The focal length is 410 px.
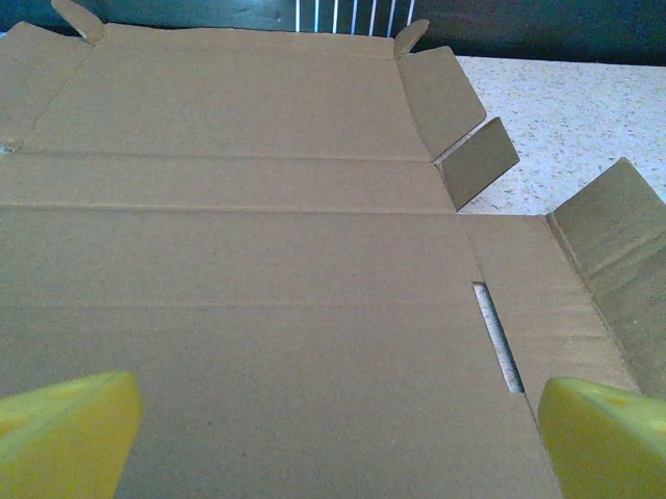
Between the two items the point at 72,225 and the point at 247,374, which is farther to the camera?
the point at 72,225

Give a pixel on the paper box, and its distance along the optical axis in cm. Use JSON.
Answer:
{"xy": [260, 260], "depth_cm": 21.2}

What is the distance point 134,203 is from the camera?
0.234 m

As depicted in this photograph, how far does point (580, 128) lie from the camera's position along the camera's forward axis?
1.067 feet

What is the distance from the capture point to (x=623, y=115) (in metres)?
0.345

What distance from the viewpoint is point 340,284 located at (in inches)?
8.07

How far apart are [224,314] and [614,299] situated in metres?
0.199

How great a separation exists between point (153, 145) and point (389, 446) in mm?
235

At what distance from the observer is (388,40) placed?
1.337 feet

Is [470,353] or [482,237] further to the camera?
[482,237]

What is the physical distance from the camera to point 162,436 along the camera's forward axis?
152 mm

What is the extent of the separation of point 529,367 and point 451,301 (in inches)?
1.77

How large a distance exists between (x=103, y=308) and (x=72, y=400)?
0.422 feet

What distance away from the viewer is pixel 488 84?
0.365m

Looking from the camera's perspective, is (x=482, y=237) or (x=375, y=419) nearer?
(x=375, y=419)

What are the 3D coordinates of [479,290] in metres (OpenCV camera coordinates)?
(0.075, 0.021, 0.209)

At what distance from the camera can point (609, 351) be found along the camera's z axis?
0.622ft

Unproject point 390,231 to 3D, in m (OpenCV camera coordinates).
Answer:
(0.033, -0.010, 0.232)
